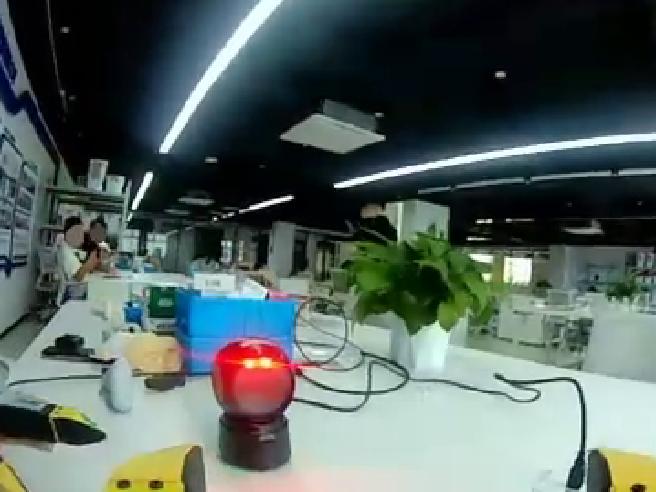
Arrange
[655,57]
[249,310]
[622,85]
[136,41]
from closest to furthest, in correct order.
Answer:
[249,310], [655,57], [622,85], [136,41]

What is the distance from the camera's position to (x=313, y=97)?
383.4 centimetres

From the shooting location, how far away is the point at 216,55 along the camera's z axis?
9.320 feet

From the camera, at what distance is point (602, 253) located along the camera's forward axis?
163.77 inches

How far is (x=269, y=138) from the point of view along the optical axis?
4.952 metres

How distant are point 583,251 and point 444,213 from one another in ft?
6.656

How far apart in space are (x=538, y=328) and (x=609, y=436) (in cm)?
364.6

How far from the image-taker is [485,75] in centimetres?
287.5

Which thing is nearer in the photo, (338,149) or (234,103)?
(234,103)

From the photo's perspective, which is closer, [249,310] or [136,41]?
[249,310]

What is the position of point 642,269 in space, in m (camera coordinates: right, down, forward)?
(3.987, 0.254, 3.779)

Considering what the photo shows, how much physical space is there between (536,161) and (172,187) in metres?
5.579

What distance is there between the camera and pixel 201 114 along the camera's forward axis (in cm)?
438.4

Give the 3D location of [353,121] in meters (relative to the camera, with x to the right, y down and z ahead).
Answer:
(0.235, -1.319, 3.981)

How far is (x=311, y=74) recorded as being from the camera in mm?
3373

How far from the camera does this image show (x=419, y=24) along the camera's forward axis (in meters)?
2.454

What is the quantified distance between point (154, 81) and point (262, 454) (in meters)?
4.176

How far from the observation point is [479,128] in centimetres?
377.8

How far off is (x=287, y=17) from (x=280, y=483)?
3018 mm

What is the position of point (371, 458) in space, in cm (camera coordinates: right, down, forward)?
(4.2, 24.4, 40.0)

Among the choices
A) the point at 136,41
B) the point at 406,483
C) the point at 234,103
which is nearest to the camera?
the point at 406,483

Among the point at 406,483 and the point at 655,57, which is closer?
the point at 406,483

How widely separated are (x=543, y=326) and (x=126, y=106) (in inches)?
213.89
